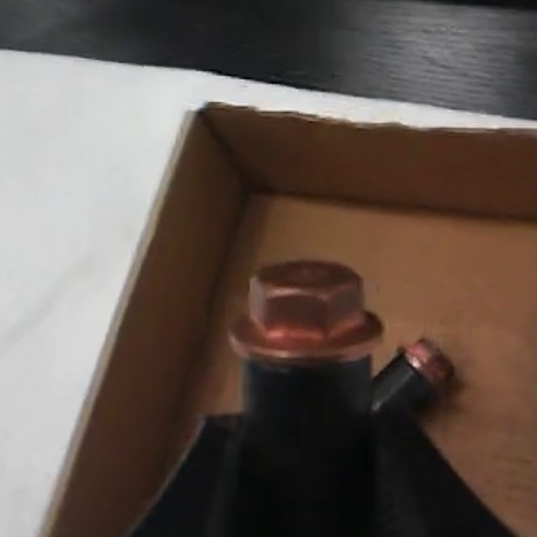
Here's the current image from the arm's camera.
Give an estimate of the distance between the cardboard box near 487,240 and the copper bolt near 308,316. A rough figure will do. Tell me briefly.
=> About 17 cm.
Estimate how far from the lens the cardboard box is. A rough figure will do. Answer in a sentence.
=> The depth is 26 cm.
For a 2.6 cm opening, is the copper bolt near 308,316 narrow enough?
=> yes
